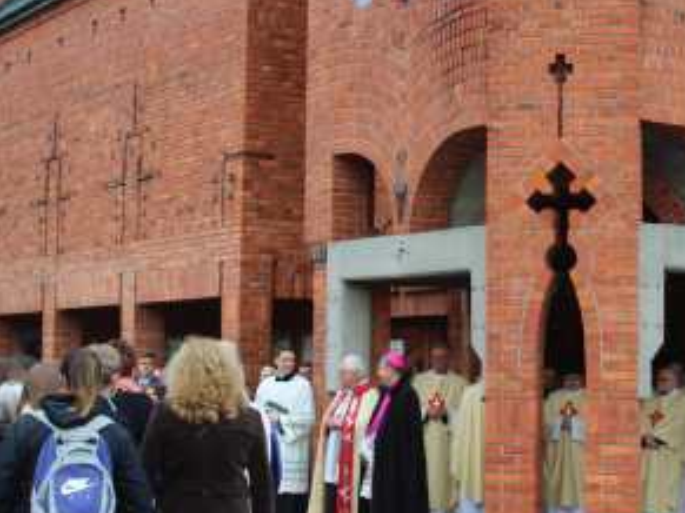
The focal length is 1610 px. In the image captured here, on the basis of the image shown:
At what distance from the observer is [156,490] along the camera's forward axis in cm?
762

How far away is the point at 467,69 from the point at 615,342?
2.70 metres

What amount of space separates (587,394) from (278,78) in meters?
7.51

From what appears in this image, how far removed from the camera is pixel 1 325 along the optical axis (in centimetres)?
2679

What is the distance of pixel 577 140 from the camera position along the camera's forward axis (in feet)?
40.9

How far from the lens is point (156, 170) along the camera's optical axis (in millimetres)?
20807

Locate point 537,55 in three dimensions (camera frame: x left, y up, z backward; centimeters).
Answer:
(-154, 159, -1261)

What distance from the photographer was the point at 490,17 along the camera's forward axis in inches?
506

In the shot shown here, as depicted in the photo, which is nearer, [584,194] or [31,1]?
[584,194]

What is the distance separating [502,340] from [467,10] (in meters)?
2.82

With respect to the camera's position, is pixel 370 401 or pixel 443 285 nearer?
pixel 370 401

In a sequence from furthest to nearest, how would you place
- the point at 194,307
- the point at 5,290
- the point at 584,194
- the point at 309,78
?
1. the point at 5,290
2. the point at 194,307
3. the point at 309,78
4. the point at 584,194

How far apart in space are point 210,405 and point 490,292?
18.4 ft

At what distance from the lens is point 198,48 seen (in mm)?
19814

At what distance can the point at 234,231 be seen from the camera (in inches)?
738

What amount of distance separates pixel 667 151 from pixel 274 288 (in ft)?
19.1

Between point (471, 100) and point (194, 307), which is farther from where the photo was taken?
point (194, 307)

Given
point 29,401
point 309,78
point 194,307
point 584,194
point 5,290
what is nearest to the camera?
point 29,401

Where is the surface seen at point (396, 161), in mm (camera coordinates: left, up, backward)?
(-488, 861, -14559)

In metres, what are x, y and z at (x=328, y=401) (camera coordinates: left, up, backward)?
(0.13, -1.37, -15.38)

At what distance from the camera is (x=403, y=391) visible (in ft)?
43.4

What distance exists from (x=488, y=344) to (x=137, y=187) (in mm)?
9518

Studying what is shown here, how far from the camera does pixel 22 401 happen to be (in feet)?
26.1
